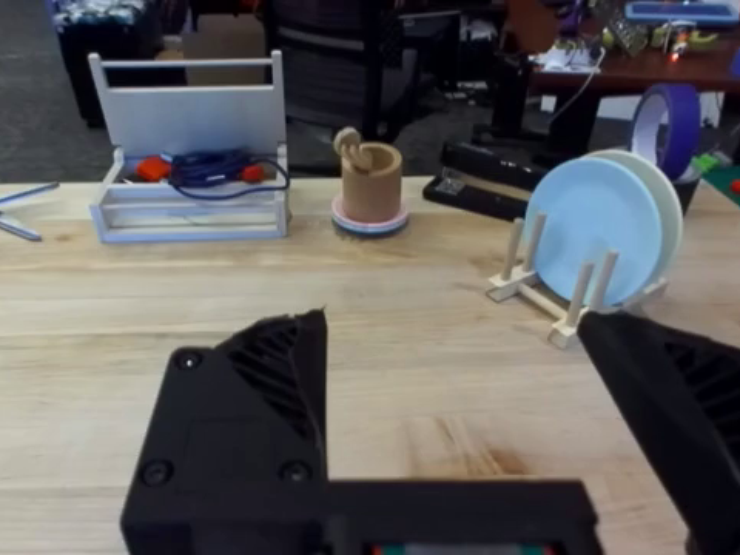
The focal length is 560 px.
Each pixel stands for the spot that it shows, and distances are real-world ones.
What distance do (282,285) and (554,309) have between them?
22.6cm

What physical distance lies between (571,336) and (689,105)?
0.876 feet

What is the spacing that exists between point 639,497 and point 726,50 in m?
1.574

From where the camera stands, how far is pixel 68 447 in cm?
34.4

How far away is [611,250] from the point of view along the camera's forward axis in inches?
16.28

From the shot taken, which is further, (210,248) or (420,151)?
(420,151)

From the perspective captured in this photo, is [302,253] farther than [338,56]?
No

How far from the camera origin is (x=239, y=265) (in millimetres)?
512

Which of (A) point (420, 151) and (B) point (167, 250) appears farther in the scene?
(A) point (420, 151)

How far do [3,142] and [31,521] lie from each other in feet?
10.624

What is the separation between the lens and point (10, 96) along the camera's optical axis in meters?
3.453

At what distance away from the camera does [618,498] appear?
1.101ft

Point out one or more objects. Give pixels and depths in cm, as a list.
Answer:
- blue tape roll (669, 127): 53.7 cm

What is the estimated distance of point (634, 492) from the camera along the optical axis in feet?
1.117

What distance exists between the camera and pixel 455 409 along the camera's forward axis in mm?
384

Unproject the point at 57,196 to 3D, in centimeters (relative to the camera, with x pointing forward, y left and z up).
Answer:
(60.7, 35.1, 9.1)

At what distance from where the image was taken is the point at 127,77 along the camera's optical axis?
286.6 centimetres

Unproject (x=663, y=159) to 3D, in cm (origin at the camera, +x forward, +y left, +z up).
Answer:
(55.1, -27.4, 11.1)
